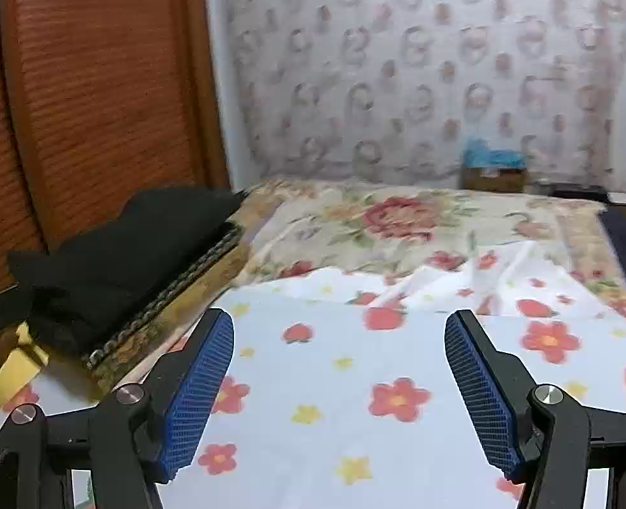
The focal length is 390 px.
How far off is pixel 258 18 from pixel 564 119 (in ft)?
5.67

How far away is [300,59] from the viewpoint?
1947 millimetres

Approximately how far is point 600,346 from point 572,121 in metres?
1.74

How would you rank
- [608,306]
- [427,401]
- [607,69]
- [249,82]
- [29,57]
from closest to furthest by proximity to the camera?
[427,401]
[29,57]
[608,306]
[607,69]
[249,82]

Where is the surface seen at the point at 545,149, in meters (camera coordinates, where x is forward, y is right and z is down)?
(1.741, 1.197, -0.522)

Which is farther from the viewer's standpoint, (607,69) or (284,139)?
(284,139)

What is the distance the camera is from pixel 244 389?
0.43 m

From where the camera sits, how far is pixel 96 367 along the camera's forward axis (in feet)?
1.41

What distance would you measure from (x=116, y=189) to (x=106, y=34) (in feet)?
1.45

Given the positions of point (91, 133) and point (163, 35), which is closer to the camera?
point (91, 133)

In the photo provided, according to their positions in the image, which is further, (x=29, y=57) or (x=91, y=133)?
(x=91, y=133)

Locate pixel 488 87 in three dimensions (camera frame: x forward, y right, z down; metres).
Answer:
(1.711, 0.872, -0.818)

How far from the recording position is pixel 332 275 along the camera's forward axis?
3.501 feet

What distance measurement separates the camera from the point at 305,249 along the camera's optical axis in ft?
3.94

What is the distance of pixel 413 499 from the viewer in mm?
291

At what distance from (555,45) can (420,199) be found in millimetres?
1113

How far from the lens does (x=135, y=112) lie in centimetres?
104.3

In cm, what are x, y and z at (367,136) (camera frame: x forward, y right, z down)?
(205.2, 29.3, -63.1)

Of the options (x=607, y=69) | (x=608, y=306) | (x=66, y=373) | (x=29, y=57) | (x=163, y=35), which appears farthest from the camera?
(x=607, y=69)

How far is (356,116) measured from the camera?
201.9 centimetres

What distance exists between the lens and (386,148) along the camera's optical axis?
80.73 inches

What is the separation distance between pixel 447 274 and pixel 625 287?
0.51 meters

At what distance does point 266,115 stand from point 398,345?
1.98m
